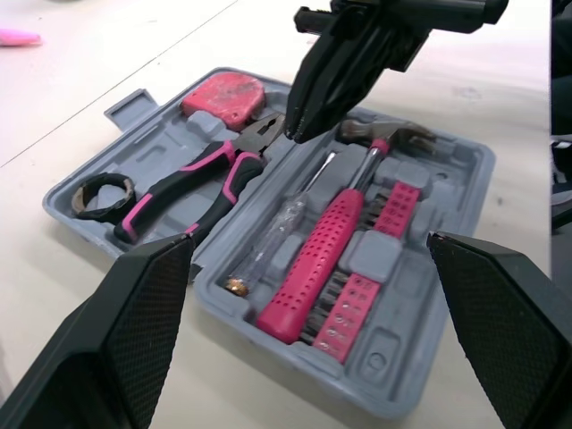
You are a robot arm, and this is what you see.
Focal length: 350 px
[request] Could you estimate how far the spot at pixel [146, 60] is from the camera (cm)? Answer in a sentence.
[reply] The z-distance from the camera to the spot at pixel [146, 60] is 41.2 centimeters.
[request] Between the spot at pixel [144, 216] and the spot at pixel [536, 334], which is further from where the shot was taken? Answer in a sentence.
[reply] Checking the spot at pixel [536, 334] against the spot at pixel [144, 216], the farther from the camera turns out to be the spot at pixel [144, 216].
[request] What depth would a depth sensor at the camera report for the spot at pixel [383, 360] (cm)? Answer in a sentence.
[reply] The spot at pixel [383, 360] is at a depth of 17.1 centimeters.
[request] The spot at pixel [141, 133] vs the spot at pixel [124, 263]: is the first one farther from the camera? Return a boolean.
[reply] True
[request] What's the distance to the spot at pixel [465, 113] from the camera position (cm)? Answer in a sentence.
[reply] The camera sees the spot at pixel [465, 113] at a depth of 31.2 centimeters.
